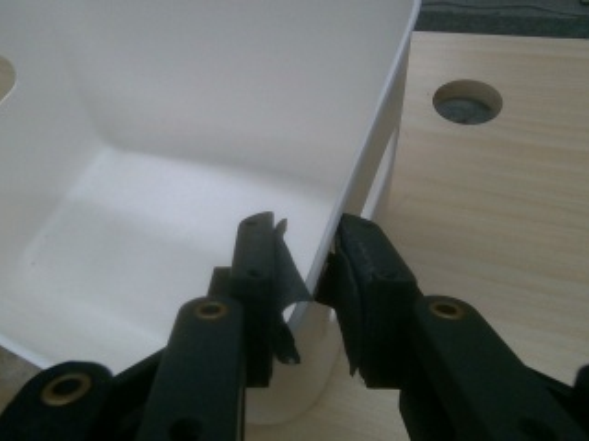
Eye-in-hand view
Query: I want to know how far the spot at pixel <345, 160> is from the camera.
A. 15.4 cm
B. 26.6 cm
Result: B.
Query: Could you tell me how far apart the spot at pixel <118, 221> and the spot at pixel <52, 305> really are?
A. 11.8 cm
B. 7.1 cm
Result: B.
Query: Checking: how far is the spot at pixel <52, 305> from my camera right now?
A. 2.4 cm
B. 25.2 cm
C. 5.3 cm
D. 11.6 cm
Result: B.
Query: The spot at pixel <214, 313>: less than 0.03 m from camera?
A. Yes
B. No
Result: B.
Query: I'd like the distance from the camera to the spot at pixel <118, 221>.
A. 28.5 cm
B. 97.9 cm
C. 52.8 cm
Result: A.
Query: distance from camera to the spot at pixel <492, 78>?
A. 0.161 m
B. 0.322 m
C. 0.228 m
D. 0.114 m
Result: B.
